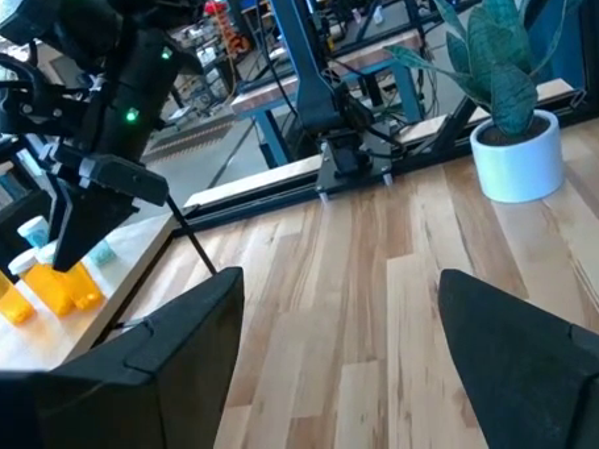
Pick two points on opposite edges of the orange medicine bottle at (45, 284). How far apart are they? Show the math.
Actual size: about 6.6 cm
Edges: (17, 256), (71, 310)
Size in pixels = sqrt((71 - 17)^2 + (310 - 256)^2) = 76 px
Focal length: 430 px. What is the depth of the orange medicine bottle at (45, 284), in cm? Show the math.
Distance = focal length * actual size / size in pixels = 430 * 6.6 / 76 = 37.3 cm
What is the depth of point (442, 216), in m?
0.544
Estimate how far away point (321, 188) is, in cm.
69.6
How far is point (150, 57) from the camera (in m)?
0.320
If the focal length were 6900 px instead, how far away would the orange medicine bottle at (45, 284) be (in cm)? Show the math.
Distance = focal length * actual size / size in pixels = 6900 * 6.6 / 76 = 599.2 cm
